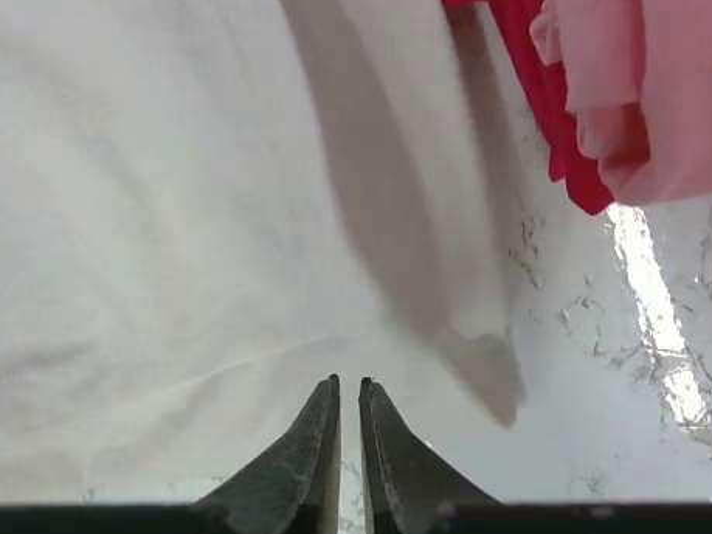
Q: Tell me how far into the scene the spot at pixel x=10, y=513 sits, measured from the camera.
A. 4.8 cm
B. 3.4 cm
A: B
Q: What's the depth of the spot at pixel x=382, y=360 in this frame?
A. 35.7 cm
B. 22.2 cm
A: B
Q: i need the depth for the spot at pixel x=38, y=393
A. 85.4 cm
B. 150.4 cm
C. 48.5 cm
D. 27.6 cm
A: D
